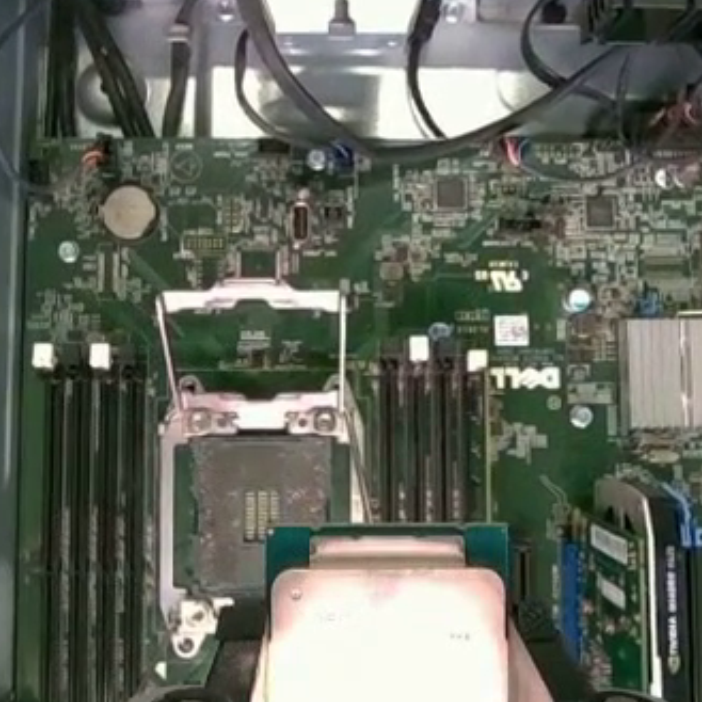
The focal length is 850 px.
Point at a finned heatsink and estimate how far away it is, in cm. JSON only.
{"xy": [683, 374], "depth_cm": 31.5}
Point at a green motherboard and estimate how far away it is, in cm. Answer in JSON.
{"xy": [515, 269], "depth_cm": 32.6}
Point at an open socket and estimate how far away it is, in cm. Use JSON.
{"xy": [248, 513], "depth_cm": 31.3}
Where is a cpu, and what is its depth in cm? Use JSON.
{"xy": [387, 671], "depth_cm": 14.7}
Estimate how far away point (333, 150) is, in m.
0.313
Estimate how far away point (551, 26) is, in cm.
35.1
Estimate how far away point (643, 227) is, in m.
0.329
